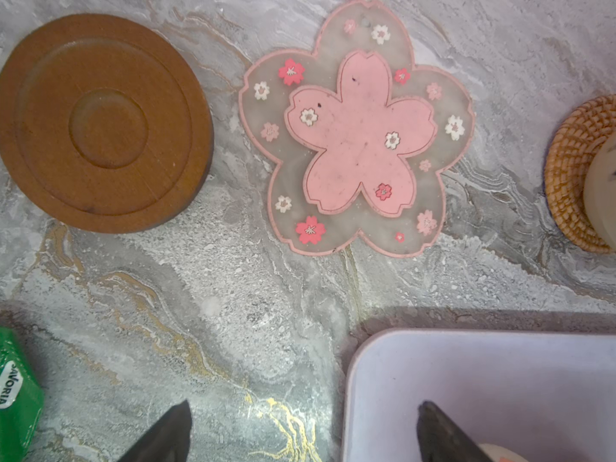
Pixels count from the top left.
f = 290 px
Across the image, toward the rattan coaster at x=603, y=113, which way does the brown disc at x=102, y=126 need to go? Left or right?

right

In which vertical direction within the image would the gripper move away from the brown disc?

down

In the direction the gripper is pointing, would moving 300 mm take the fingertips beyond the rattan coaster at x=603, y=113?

yes

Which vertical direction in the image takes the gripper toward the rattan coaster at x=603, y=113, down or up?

up

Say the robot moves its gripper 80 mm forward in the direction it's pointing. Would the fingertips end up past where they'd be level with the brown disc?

no

